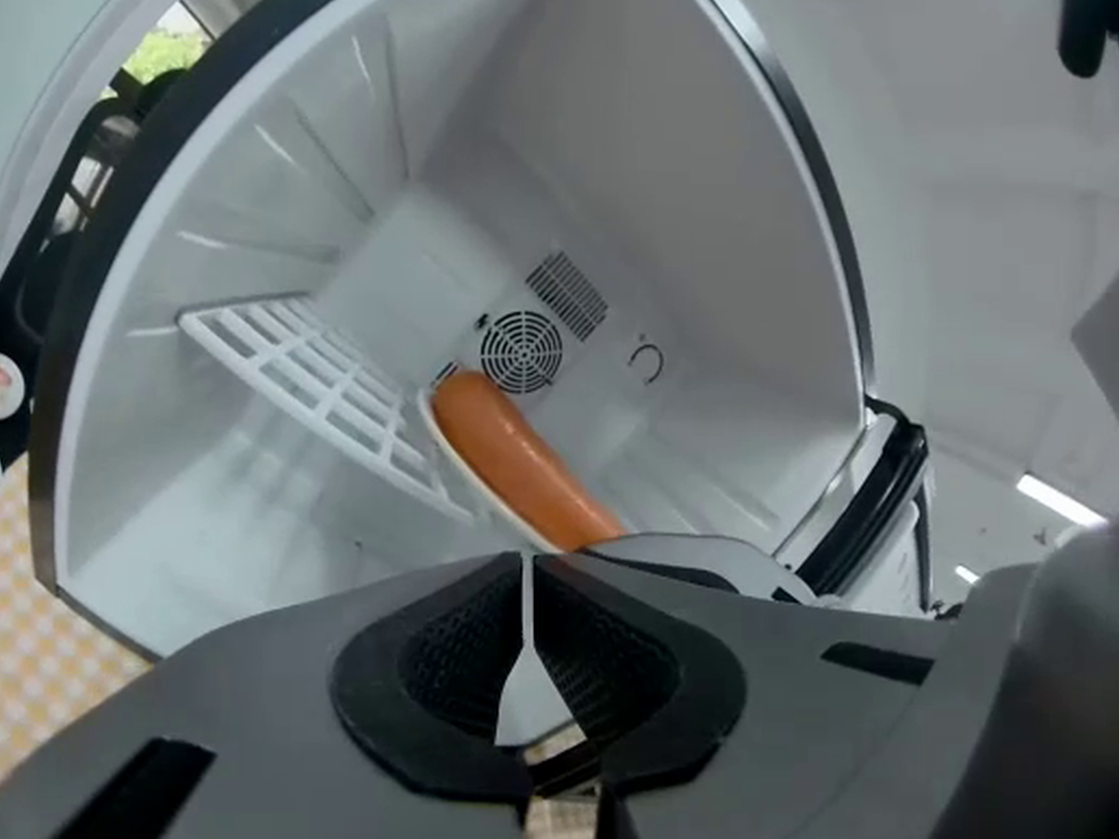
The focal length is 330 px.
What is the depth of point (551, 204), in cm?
27.8
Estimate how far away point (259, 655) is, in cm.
4.4
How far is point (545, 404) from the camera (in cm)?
33.9
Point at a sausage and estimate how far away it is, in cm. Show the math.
Position in the image: (480, 421)
Edges: (495, 492), (547, 446)
Span in pixels = sqrt((547 - 495)**2 + (492 - 446)**2) = 69 px
Actual span ~ 4.3 cm
Distance from the camera = focal length * actual span / span in pixels = 330 * 4.3 / 69 = 20.6 cm
